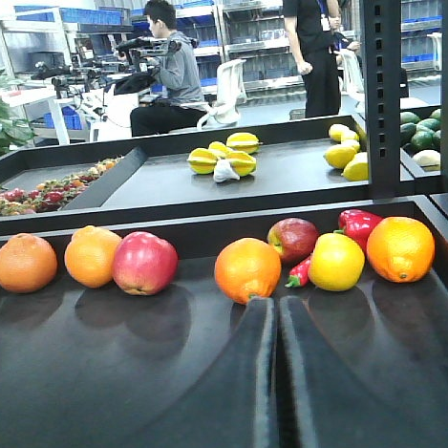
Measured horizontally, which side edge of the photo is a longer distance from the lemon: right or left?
left
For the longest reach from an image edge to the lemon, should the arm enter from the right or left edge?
left
